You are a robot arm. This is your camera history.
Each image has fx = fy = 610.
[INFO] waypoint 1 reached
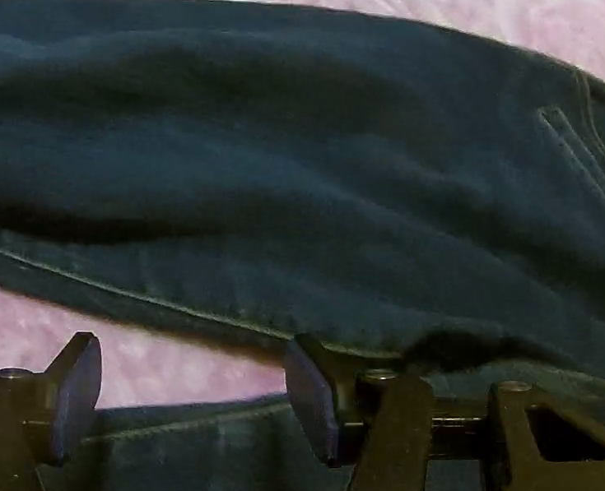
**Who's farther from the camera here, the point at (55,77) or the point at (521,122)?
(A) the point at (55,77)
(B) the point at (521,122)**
(B) the point at (521,122)

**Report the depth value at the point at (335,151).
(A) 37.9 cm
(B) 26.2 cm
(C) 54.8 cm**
(B) 26.2 cm

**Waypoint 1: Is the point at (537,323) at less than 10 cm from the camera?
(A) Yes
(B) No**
(B) No

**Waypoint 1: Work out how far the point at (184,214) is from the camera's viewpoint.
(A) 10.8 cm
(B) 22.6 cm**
(B) 22.6 cm

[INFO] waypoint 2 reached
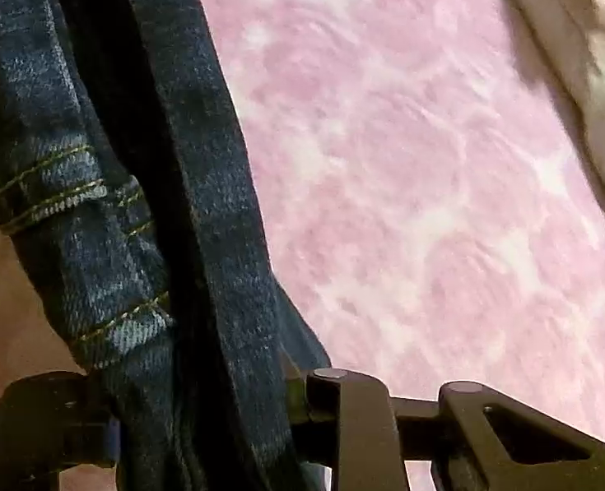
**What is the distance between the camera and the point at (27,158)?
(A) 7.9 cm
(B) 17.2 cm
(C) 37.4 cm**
(A) 7.9 cm

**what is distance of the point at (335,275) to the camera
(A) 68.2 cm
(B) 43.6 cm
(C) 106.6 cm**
(B) 43.6 cm

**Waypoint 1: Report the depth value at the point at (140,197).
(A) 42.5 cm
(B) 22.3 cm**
(B) 22.3 cm

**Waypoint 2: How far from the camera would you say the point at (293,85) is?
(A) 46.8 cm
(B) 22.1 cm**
(A) 46.8 cm

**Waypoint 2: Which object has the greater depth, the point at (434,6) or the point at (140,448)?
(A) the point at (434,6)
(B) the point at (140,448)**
(A) the point at (434,6)

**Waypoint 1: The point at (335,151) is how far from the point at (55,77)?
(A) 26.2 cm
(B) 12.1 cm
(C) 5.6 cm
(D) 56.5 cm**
(B) 12.1 cm

